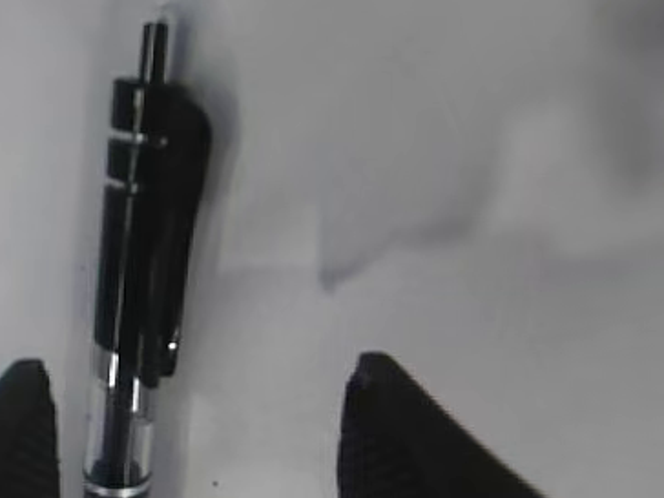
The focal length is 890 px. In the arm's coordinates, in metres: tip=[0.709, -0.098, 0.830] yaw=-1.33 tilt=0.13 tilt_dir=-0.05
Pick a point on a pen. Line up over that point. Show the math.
Pen: pixel (135, 249)
Spot straight below the gripper: (186, 312)
Offset right in the image ≈ -0.007 m
Offset up in the image ≈ 0.012 m
Image right, in the arm's axes = (cos(yaw), sin(yaw)) = (cos(-1.33), sin(-1.33)) = (0.238, -0.971)
Image up, in the arm's axes = (-sin(yaw), cos(yaw)) = (0.971, 0.238)
Move = offset right × image right + offset up × image up = -0.007 × (0.238, -0.971) + 0.012 × (0.971, 0.238) = (0.010, 0.010) m
Target = tip + move = (0.709, -0.098) + (0.010, 0.010) = (0.719, -0.088) m
Distance to move = √(0.010² + 0.010²) = 0.014 m
Lined up before the move (within 0.02 m)? 0.014 < 0.02, so yes
